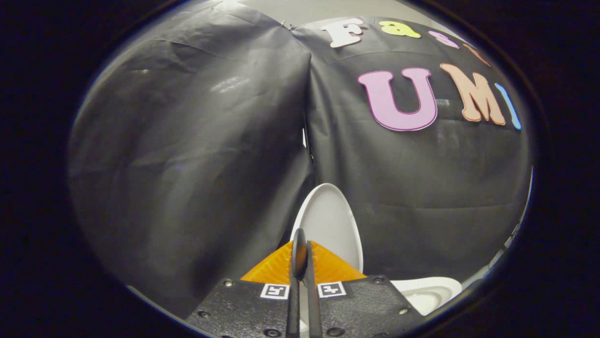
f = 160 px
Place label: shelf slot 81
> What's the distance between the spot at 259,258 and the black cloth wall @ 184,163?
272 mm
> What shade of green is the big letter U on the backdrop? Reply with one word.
Pink
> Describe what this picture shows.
A wide-angle view from a gripper shows its jaws by an upright white oval dish, in front of a dark cloth backdrop decorated with colorful letters.
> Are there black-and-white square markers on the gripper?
Yes, there is one on each side of it.
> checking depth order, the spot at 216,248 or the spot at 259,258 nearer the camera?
The spot at 216,248 is the nearer one.
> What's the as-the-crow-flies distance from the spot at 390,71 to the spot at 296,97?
Looks like 429 mm.
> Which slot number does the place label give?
The label gives slot 81.
